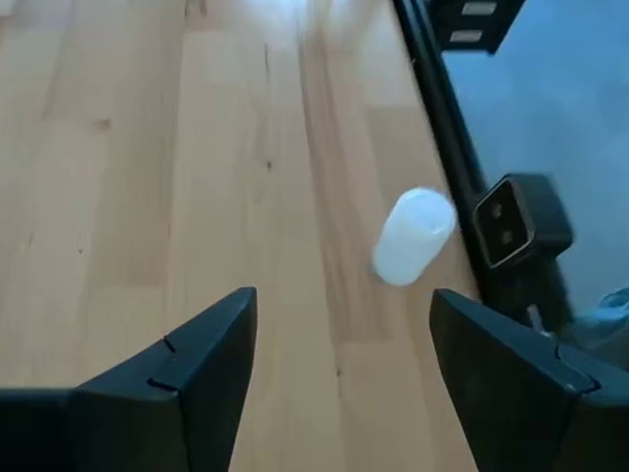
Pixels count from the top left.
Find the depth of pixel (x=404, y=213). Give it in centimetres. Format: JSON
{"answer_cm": 21.9}
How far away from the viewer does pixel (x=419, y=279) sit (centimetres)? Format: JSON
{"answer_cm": 26.9}
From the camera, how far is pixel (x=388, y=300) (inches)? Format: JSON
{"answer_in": 10.2}
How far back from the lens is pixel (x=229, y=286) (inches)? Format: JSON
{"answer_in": 10.0}
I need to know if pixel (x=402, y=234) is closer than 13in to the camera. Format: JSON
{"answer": true}
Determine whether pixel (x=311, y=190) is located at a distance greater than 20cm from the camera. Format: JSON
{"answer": true}
